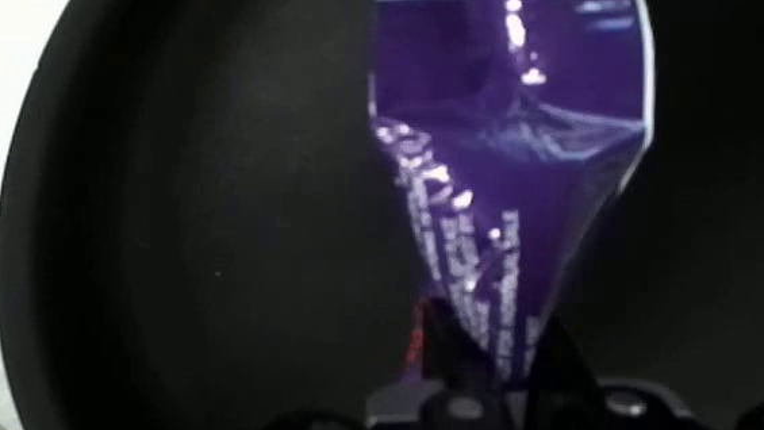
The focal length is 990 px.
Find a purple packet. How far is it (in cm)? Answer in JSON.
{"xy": [509, 79], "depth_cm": 14.5}
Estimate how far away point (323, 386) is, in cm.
27.4
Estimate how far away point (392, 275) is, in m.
0.260
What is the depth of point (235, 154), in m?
0.242
